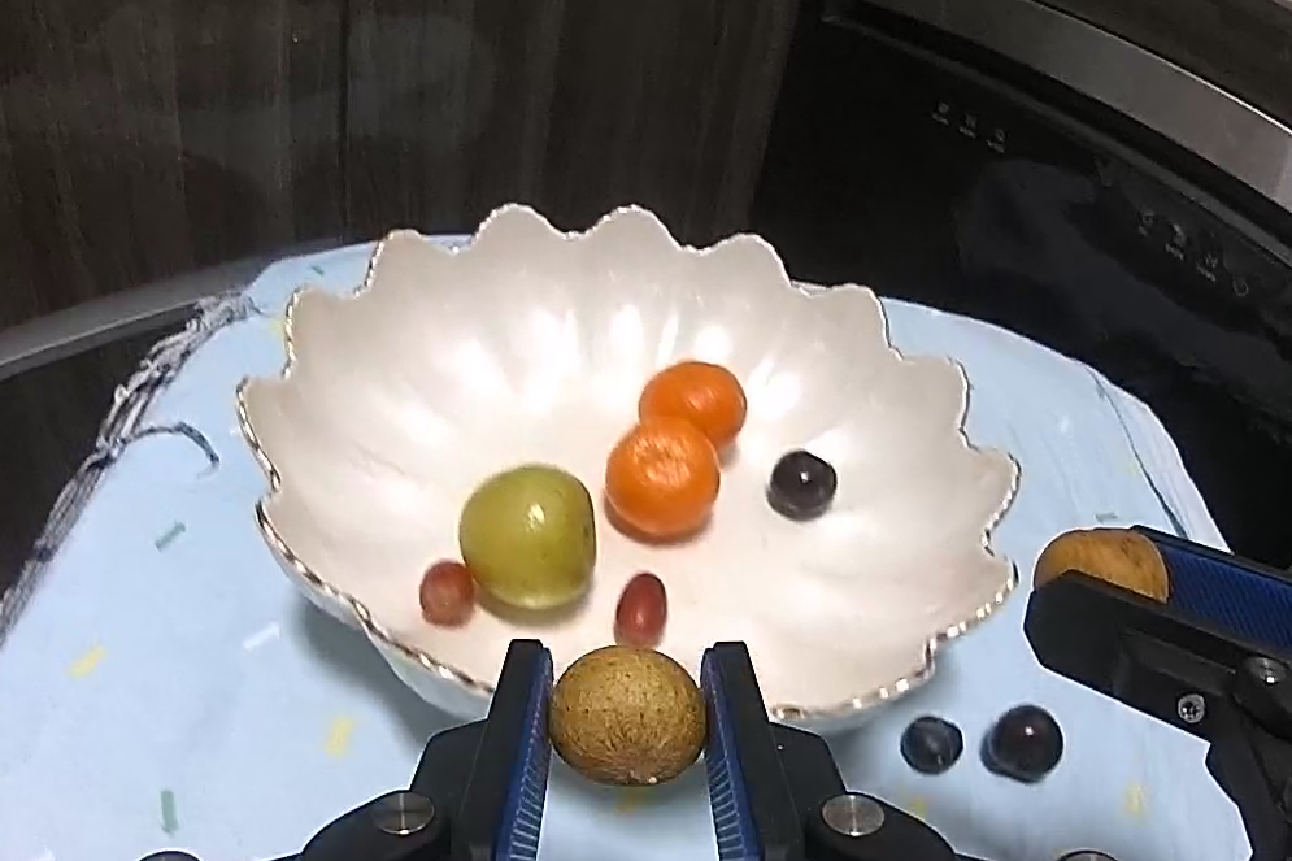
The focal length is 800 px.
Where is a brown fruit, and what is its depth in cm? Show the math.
Location: (623, 707)
Edges: (626, 646), (626, 785)
Apparent size = 785 - 646 = 139 px
Real size ~ 2.1 cm
Distance from the camera = focal length * real size / apparent size = 800 * 2.1 / 139 = 12.1 cm
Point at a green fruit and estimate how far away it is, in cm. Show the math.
Location: (530, 538)
Edges: (527, 465), (527, 609)
Apparent size = 609 - 465 = 144 px
Real size ~ 4.7 cm
Distance from the camera = focal length * real size / apparent size = 800 * 4.7 / 144 = 26.1 cm
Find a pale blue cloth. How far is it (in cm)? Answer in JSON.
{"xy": [162, 695], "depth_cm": 22.7}
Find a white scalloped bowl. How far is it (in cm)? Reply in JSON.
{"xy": [487, 356], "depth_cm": 36.1}
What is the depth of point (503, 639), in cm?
26.3
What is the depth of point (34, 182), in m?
0.39
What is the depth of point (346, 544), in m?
0.26
